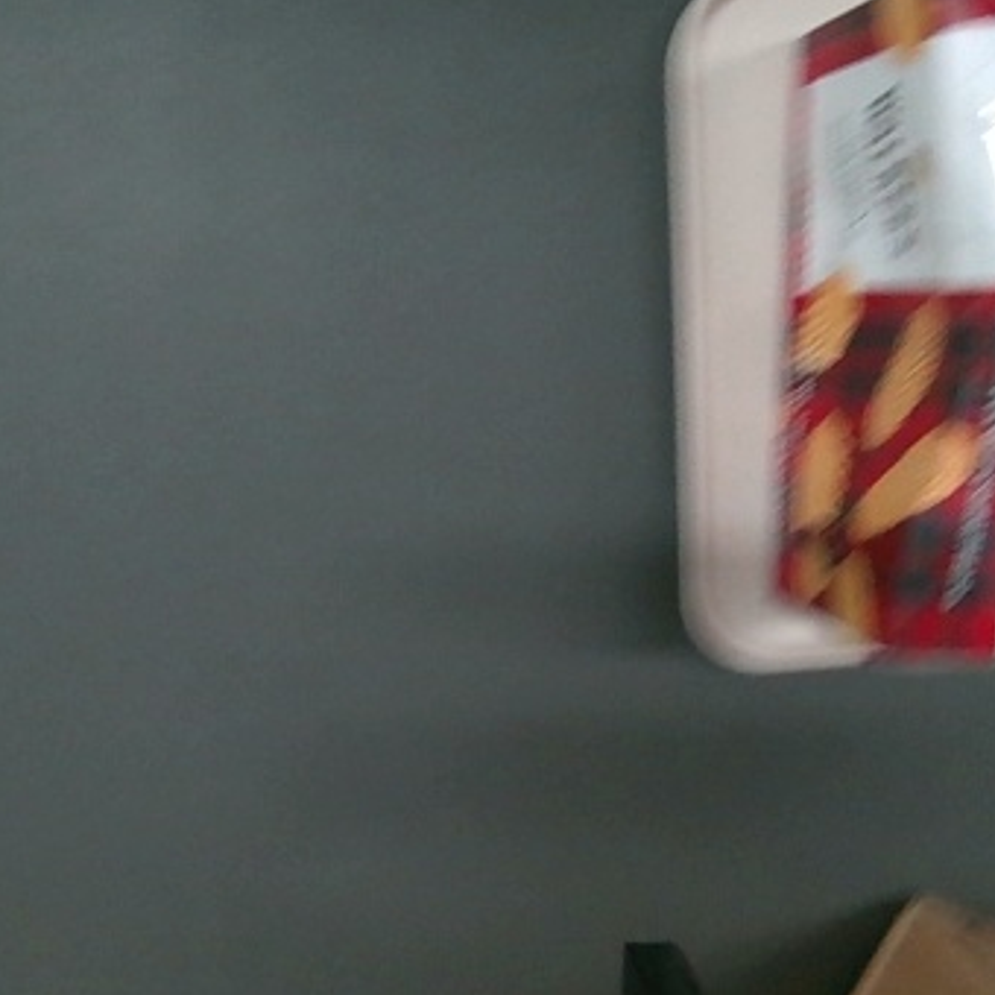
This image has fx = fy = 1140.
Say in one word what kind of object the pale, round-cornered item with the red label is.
Container
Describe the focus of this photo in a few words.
Blurry, with visible motion blur
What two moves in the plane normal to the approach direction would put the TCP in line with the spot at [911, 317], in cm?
19.0 cm to the right and 10.7 cm up.
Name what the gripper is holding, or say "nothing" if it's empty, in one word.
Nothing
